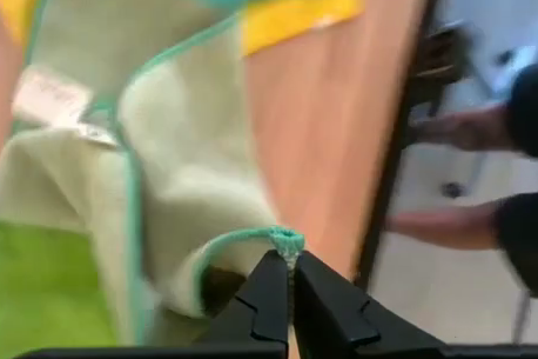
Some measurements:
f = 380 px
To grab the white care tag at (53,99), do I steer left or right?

left

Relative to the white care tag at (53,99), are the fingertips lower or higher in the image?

lower

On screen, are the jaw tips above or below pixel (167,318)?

above

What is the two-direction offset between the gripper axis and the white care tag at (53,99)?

6.2 in to the left; 1.3 in up

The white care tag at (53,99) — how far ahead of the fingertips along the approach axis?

7.6 in

